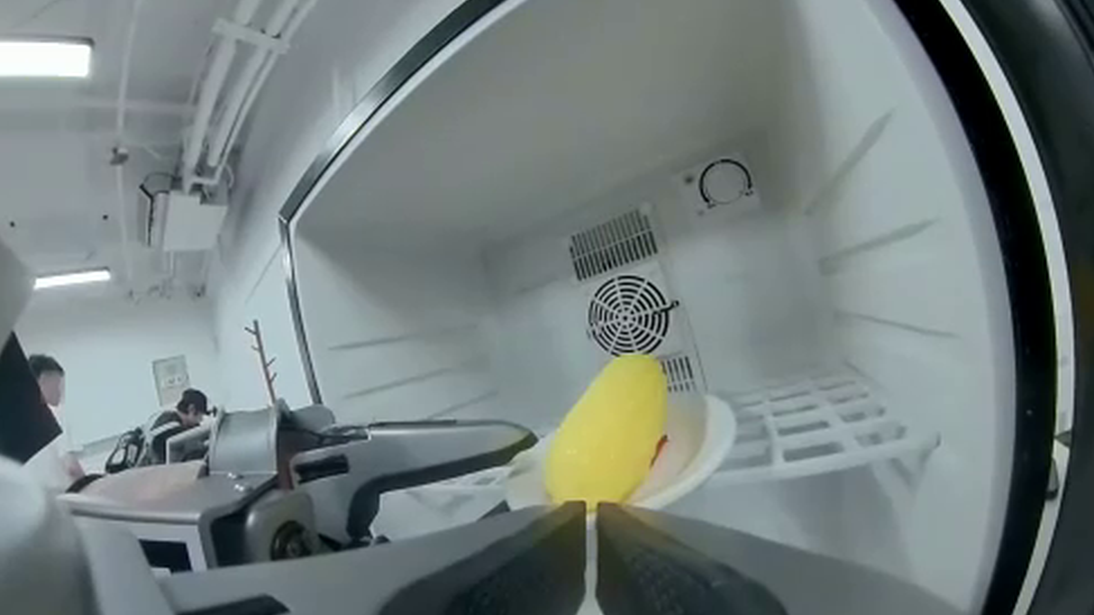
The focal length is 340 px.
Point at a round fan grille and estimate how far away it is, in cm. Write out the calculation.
Location: (627, 310)
Edges: (589, 308), (668, 324)
Apparent span = sqrt((668 - 589)**2 + (324 - 308)**2) = 81 px
True span ~ 8.0 cm
Depth = focal length * true span / apparent span = 340 * 8.0 / 81 = 33.6 cm
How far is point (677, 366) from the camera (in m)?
0.31
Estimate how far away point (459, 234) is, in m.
0.34
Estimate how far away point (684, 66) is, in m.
0.17
